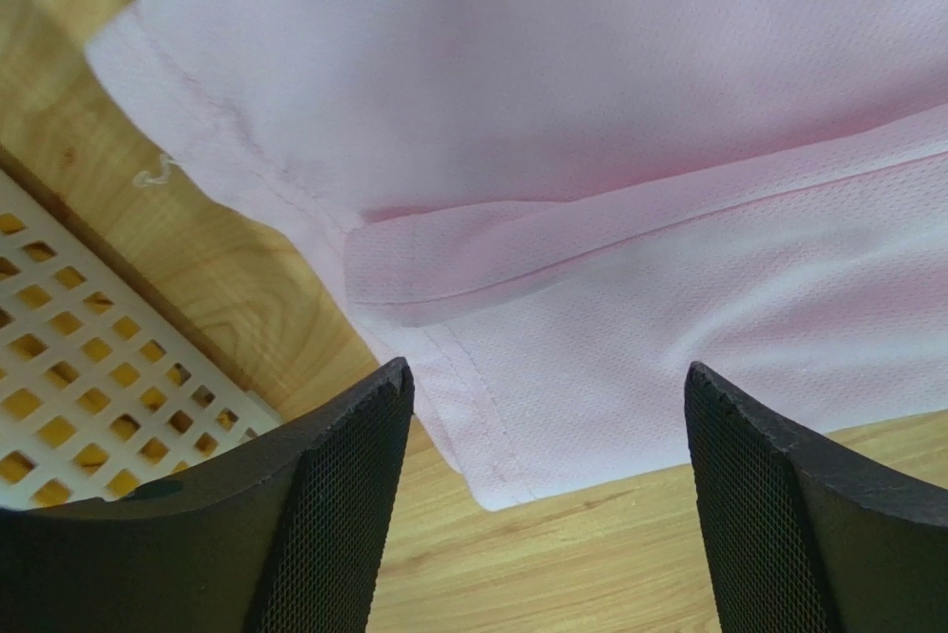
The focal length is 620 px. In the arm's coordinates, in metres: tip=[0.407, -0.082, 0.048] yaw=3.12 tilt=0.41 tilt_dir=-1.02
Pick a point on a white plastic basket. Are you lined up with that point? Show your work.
White plastic basket: pixel (85, 405)
Spot straight below the gripper: (570, 313)
Gap right in the image ≈ -0.124 m
Gap up in the image ≈ -0.020 m
Image right, in the arm's axes = (cos(yaw), sin(yaw)) = (cos(3.12), sin(3.12)) = (-1.000, 0.022)
Image up, in the arm's axes = (-sin(yaw), cos(yaw)) = (-0.022, -1.000)
Move = gap right × image right + gap up × image up = -0.124 × (-1.000, 0.022) + (-0.020) × (-0.022, -1.000) = (0.124, 0.017) m
Goal = tip + move = (0.407, -0.082) + (0.124, 0.017) = (0.531, -0.065) m
Length of the move = √(0.124² + 0.017²) = 0.125 m
Lined up (within 0.02 m)? 0.125 ≥ 0.02, so no
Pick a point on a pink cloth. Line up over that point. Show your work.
Pink cloth: pixel (614, 161)
Spot straight below the gripper: (570, 313)
Gap right in the image ≈ 0.009 m
Gap up in the image ≈ 0.042 m
Image right, in the arm's axes = (cos(yaw), sin(yaw)) = (cos(3.12), sin(3.12)) = (-1.000, 0.022)
Image up, in the arm's axes = (-sin(yaw), cos(yaw)) = (-0.022, -1.000)
Move = gap right × image right + gap up × image up = 0.009 × (-1.000, 0.022) + 0.042 × (-0.022, -1.000) = (-0.010, -0.042) m
Goal = tip + move = (0.407, -0.082) + (-0.010, -0.042) = (0.397, -0.124) m
Length of the move = √((-0.010)² + (-0.042)²) = 0.043 m
Already lined up (within 0.02 m)? 0.043 ≥ 0.02, so no
